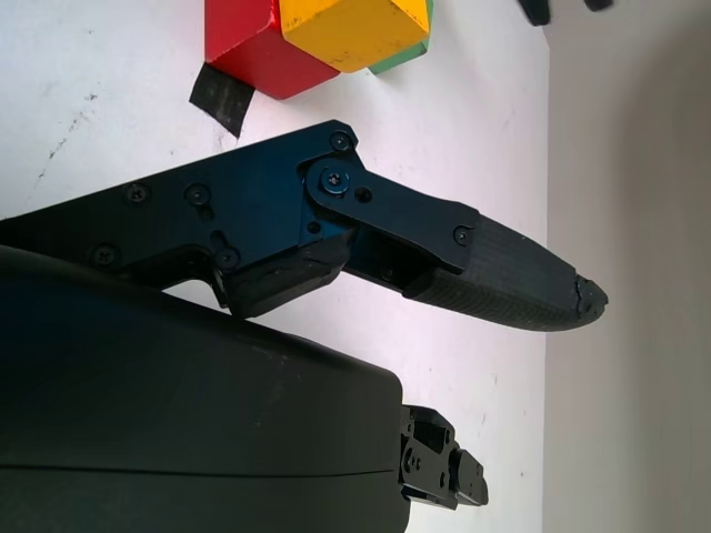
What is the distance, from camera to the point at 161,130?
18.6 cm

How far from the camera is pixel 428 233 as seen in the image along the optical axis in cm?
8.9

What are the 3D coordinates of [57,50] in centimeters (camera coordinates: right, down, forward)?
(-11.1, -7.8, 15.6)

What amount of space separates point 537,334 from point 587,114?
58.3 centimetres

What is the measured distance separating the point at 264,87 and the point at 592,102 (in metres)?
0.93

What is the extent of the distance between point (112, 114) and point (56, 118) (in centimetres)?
2.1

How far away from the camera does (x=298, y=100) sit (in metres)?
0.26

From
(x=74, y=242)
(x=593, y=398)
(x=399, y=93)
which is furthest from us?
(x=593, y=398)

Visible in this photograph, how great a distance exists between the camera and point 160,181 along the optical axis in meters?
0.07

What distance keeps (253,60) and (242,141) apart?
0.128 feet

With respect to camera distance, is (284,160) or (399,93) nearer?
(284,160)

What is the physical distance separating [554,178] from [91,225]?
98.3 cm

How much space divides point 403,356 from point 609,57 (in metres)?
0.94

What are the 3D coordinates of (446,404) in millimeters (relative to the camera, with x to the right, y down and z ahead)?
(70, 118, 376)

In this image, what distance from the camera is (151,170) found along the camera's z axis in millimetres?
180

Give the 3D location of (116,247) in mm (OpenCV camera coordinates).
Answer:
(-40, -3, 70)

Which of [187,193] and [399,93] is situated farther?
[399,93]

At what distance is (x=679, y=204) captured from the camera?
2.684 feet

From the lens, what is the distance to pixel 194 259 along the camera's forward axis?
7.8cm

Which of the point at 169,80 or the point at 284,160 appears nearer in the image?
the point at 284,160

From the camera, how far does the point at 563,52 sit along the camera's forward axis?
3.084ft

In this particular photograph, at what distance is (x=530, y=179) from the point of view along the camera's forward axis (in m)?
0.68

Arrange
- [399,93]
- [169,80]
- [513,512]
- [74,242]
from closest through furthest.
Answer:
[74,242]
[169,80]
[399,93]
[513,512]
